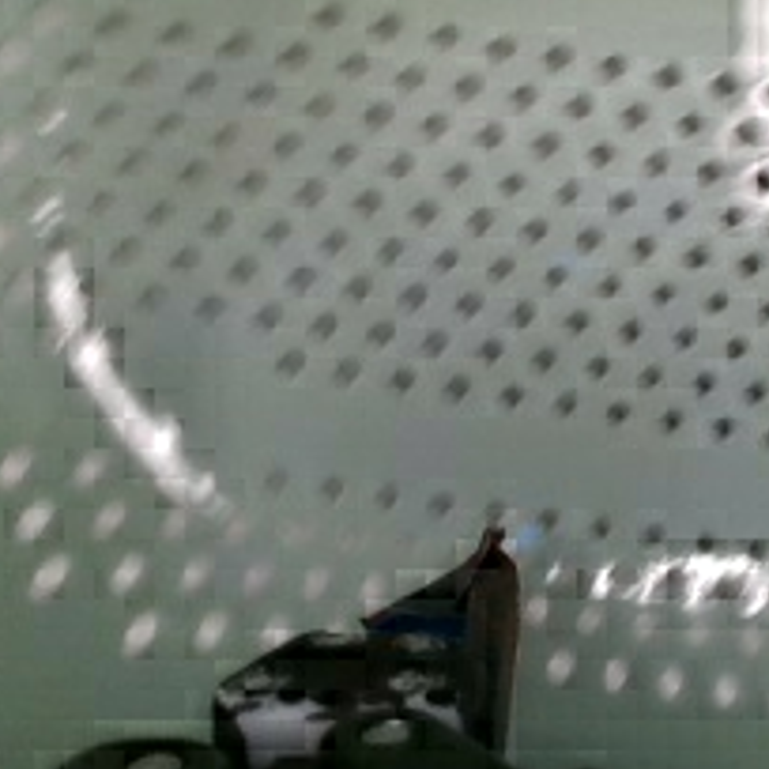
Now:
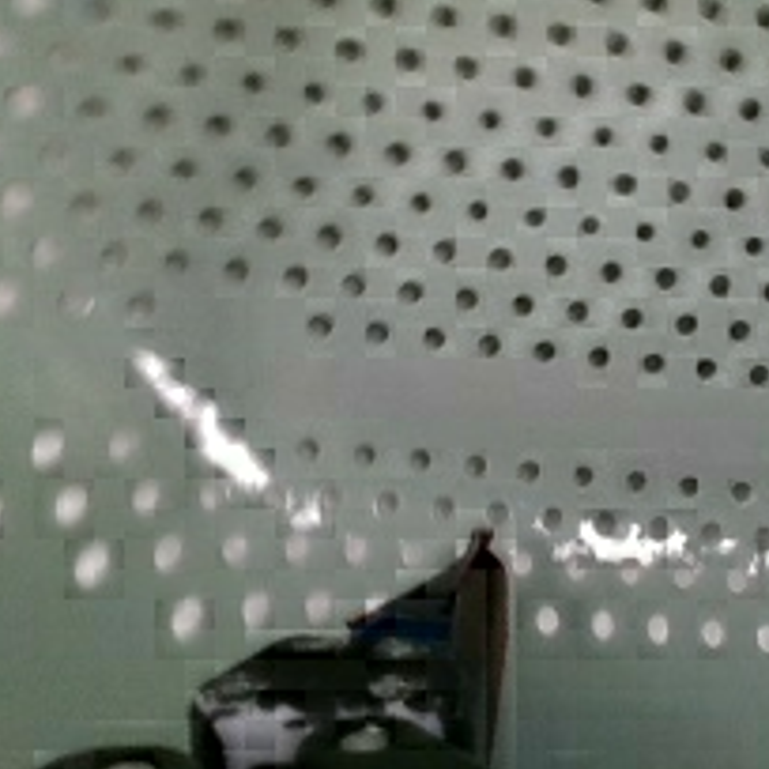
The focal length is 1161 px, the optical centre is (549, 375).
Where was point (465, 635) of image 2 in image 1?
on the gripper
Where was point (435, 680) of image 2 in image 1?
on the gripper
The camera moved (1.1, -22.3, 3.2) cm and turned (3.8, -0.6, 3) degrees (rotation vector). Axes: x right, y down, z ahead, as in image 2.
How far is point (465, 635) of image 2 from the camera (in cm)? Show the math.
Match in image 1: it moves with the camera, so can't triangulate
Depth by eye ~ 12.8 cm
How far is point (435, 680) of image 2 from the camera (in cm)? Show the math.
Match in image 1: it moves with the camera, so can't triangulate
Depth by eye ~ 11.3 cm
